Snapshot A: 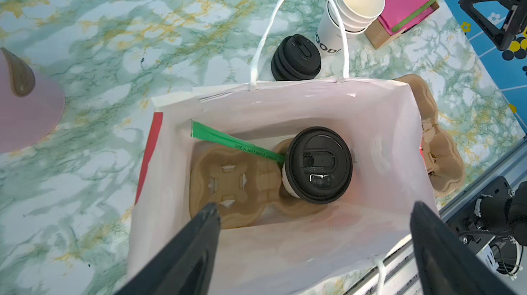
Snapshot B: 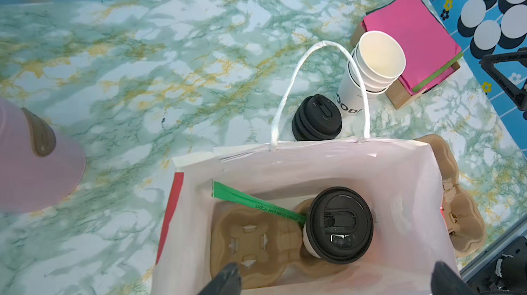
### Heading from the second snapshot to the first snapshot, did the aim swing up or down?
Down

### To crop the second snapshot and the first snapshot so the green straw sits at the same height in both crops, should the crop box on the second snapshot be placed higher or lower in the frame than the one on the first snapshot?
Lower

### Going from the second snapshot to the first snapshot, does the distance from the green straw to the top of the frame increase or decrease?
Decrease

